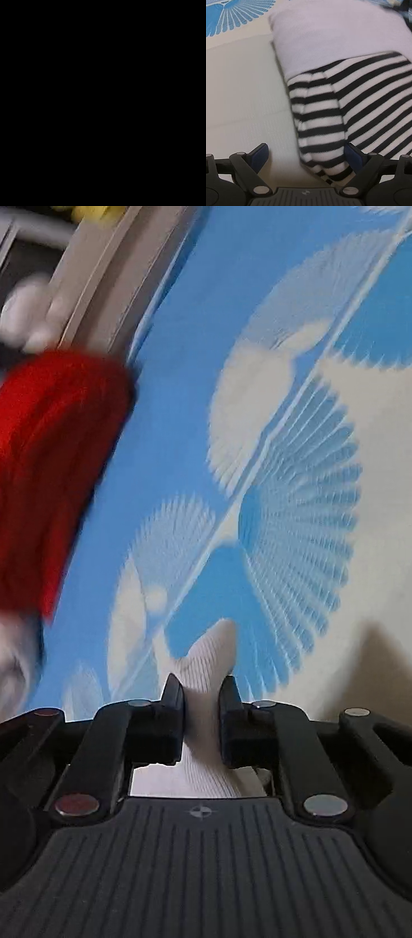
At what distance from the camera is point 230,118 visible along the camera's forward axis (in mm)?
184

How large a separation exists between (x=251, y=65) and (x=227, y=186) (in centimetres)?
20.3

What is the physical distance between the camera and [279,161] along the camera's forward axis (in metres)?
0.174

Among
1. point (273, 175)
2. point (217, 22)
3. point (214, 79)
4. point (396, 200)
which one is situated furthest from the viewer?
point (217, 22)

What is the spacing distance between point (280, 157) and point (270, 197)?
128 mm

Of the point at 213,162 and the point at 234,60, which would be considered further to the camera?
the point at 234,60

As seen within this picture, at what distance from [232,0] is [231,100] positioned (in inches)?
12.19

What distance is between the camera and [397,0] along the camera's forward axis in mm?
524

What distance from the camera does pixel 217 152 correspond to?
0.533 ft

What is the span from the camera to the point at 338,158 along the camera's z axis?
0.140 m

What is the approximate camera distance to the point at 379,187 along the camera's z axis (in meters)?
0.056

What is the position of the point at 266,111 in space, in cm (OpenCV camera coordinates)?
(-5.7, 1.1, 19.8)

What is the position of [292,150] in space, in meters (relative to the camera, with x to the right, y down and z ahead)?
(-0.021, 0.059, 0.183)

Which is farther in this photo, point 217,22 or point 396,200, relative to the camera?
point 217,22

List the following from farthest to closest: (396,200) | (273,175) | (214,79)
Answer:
(214,79) → (273,175) → (396,200)

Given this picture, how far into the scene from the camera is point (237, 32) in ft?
0.824

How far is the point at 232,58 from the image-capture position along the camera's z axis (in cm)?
22.4

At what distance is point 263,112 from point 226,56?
0.420 ft

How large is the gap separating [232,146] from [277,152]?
60 mm

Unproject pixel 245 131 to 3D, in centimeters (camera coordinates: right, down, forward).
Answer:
(-8.2, 3.6, 18.2)

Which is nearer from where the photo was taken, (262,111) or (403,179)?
(403,179)

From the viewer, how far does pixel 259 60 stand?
0.231 meters

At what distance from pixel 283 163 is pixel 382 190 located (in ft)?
0.462
